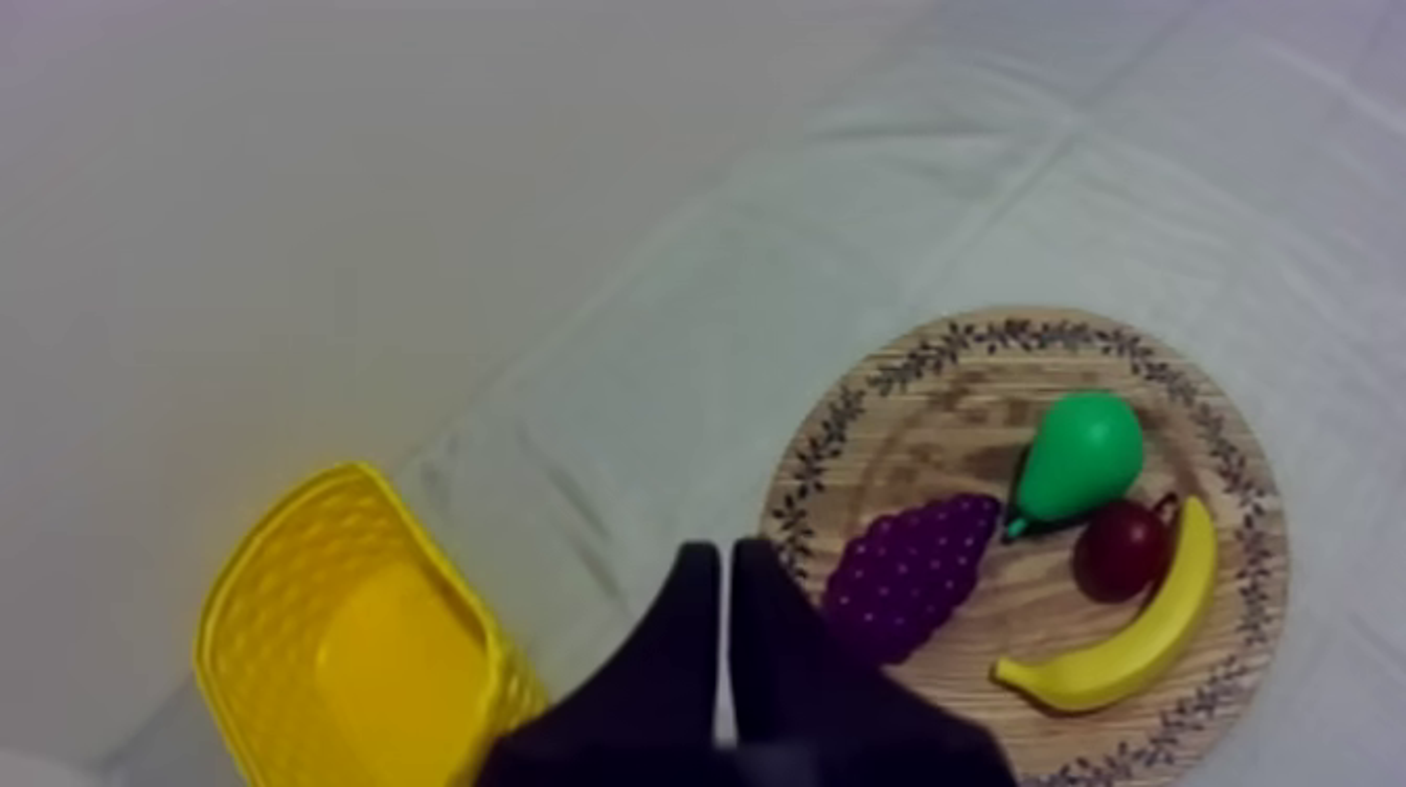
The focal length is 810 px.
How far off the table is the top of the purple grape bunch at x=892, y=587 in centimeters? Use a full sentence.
The top of the purple grape bunch at x=892, y=587 is 5.2 centimetres above the table.
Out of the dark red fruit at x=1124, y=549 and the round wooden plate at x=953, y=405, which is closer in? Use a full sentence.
Weighing the dark red fruit at x=1124, y=549 against the round wooden plate at x=953, y=405 for camera distance, the nearer is the dark red fruit.
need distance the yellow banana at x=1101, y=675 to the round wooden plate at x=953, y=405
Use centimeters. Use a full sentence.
Measured in 3D, the distance from the yellow banana at x=1101, y=675 to the round wooden plate at x=953, y=405 is 20.2 centimetres.
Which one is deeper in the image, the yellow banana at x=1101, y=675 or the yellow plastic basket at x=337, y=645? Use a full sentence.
Between the yellow plastic basket at x=337, y=645 and the yellow banana at x=1101, y=675, the object deeper in the scene is the yellow plastic basket.
